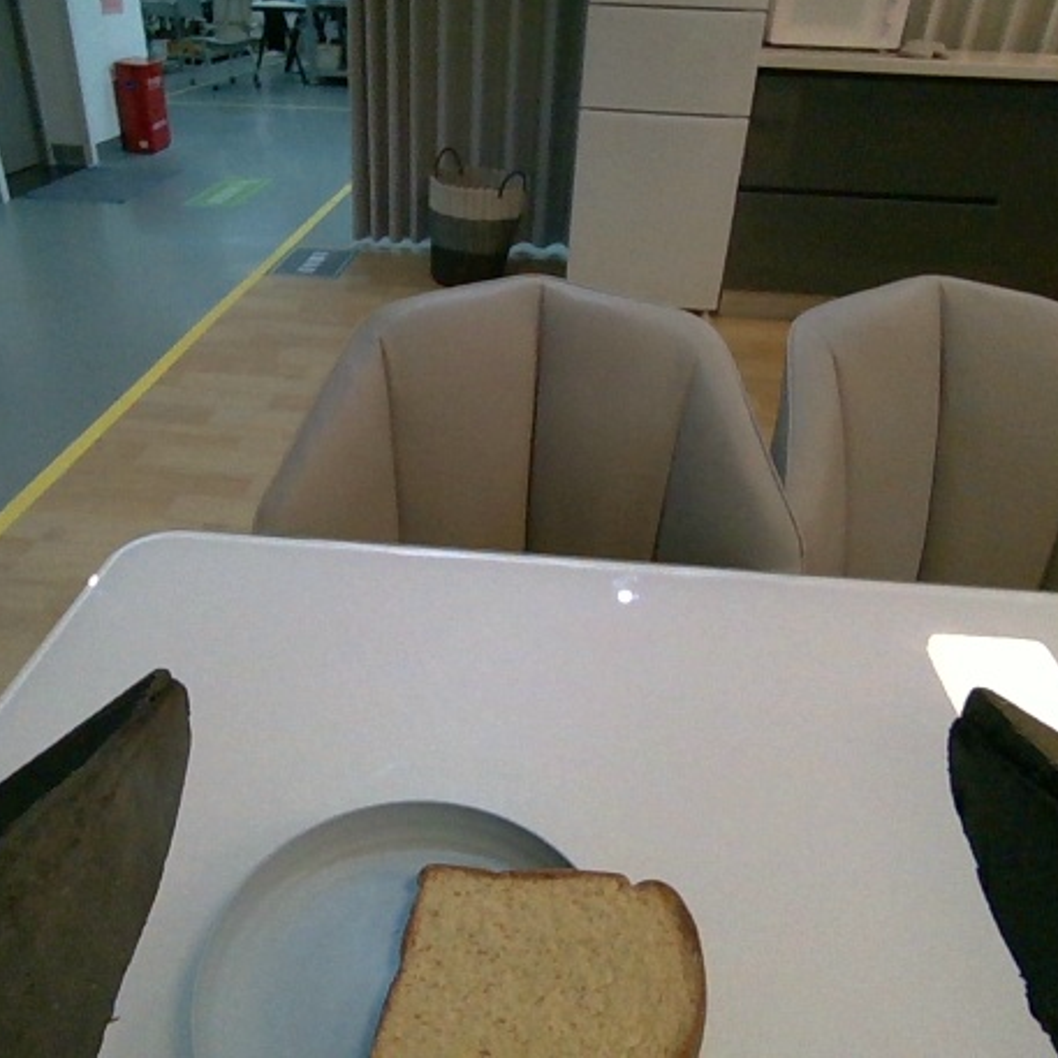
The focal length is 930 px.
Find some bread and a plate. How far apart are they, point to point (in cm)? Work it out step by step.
Bread: pixel (556, 964), depth ≈ 41.1 cm
Plate: pixel (299, 964), depth ≈ 43.9 cm
Difference across the image ≈ 12.1 cm
Depth difference = 43.9 - 41.1 = 2.8 cm
Total distance = √(difference across the image² + depth difference²) = √(12.1² + 2.8²) = 12.4 cm
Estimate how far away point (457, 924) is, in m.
0.44
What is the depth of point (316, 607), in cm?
72.2
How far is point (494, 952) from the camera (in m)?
0.42
